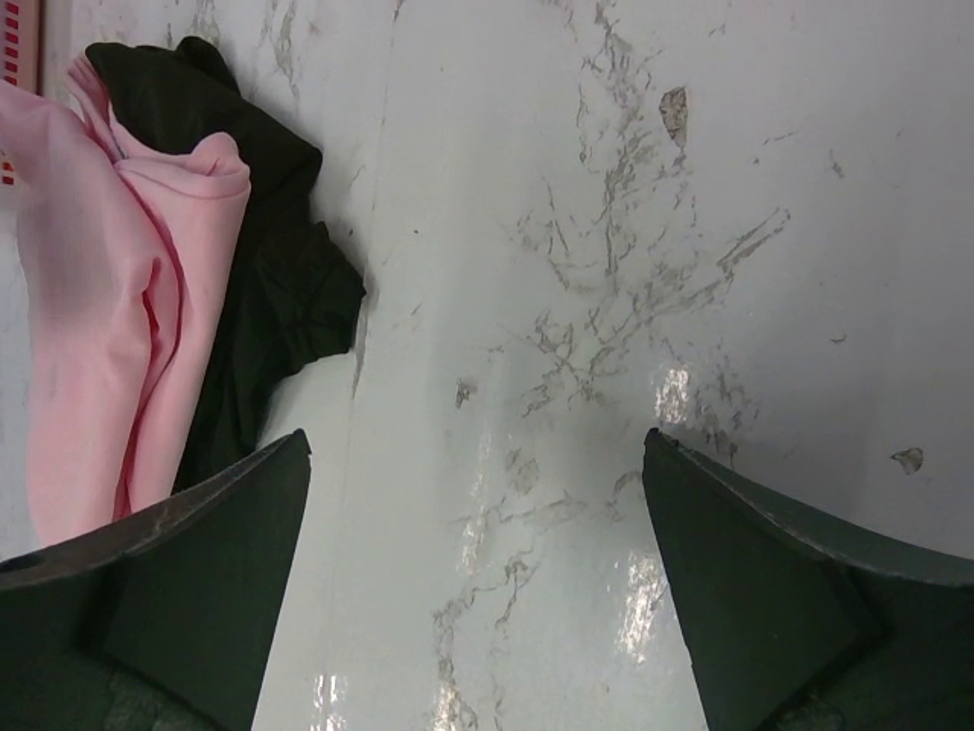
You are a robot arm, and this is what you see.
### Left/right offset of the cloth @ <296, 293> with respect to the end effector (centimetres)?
6.9 to the left

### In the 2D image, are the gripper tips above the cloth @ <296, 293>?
no

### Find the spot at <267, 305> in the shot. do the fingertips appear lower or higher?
lower

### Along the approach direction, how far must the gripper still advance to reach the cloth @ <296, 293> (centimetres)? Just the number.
8.6

